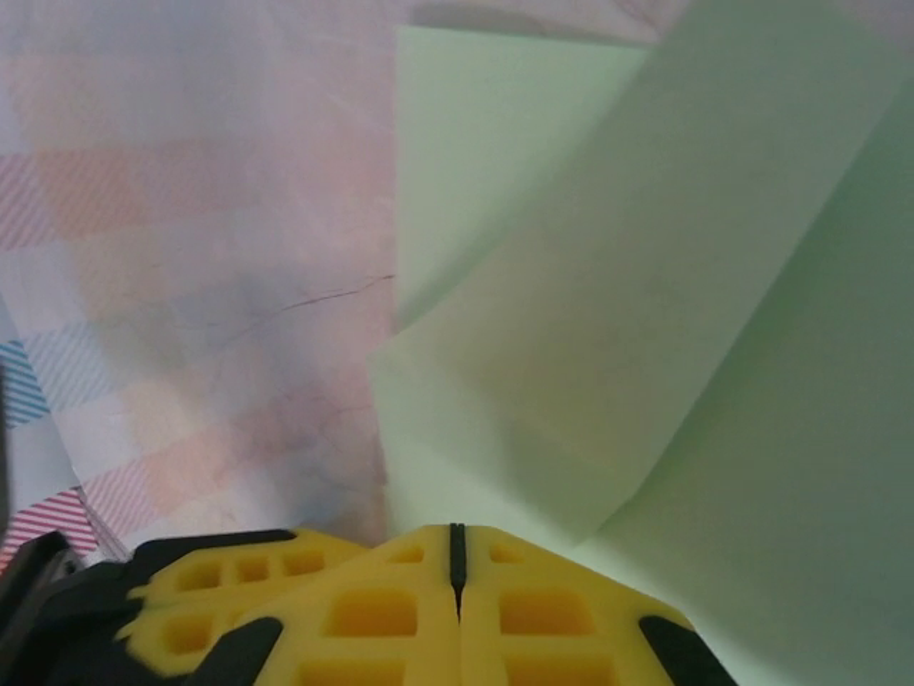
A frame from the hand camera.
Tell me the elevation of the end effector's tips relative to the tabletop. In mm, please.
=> ~18 millimetres
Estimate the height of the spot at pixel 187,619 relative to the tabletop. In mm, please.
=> ~49 millimetres
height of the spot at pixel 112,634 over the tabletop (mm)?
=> ~61 millimetres
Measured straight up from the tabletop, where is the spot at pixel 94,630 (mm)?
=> ~63 millimetres
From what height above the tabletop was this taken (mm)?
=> ~69 millimetres
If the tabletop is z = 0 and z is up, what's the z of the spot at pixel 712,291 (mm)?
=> ~0 millimetres
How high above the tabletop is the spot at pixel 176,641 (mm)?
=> ~52 millimetres
